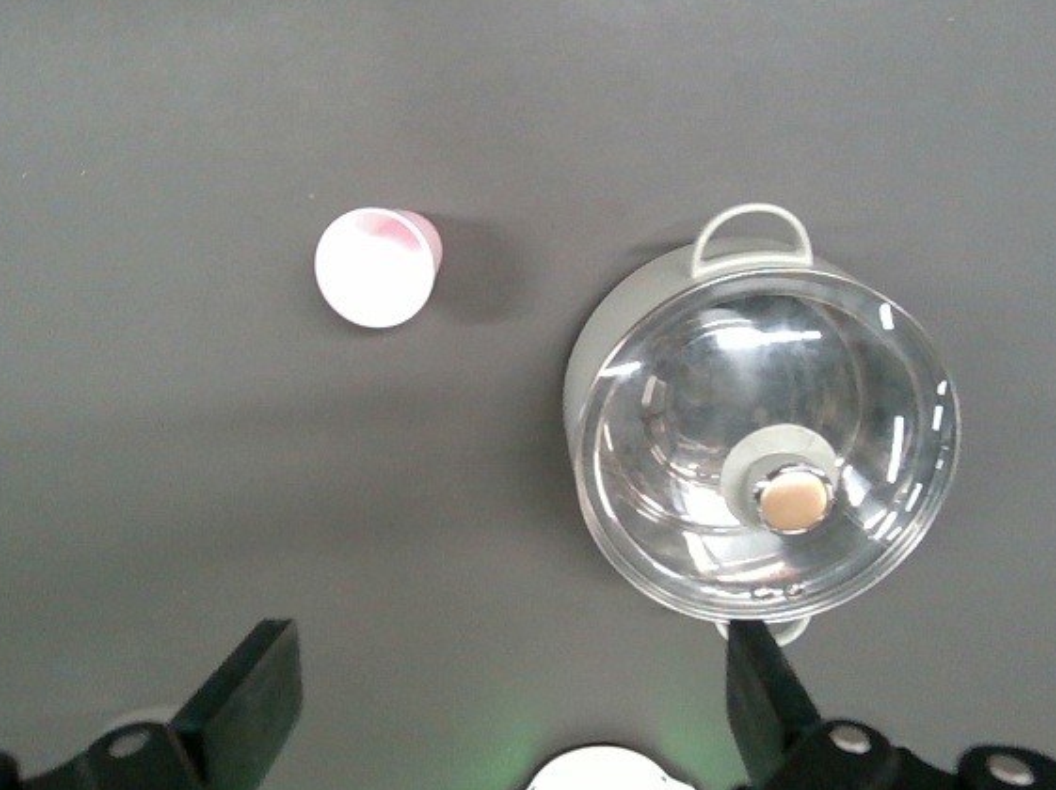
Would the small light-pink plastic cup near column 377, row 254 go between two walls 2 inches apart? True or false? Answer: False.
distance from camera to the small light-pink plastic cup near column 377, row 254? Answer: 46 centimeters.
